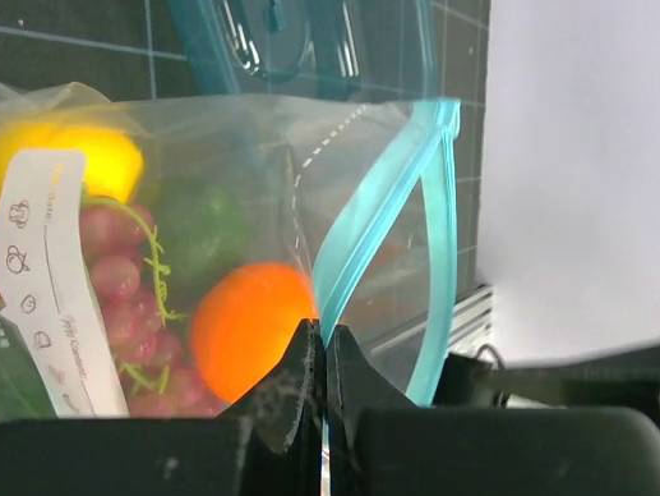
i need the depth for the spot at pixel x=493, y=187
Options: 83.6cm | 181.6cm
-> 83.6cm
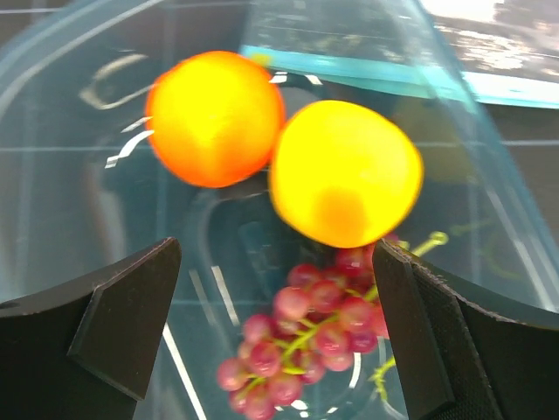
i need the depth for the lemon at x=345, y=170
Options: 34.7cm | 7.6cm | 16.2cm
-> 16.2cm
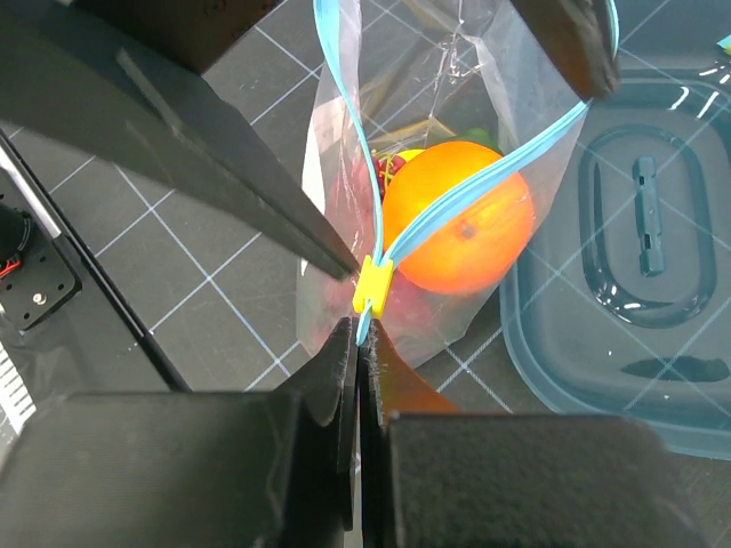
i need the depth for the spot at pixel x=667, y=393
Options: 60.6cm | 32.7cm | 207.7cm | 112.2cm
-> 32.7cm
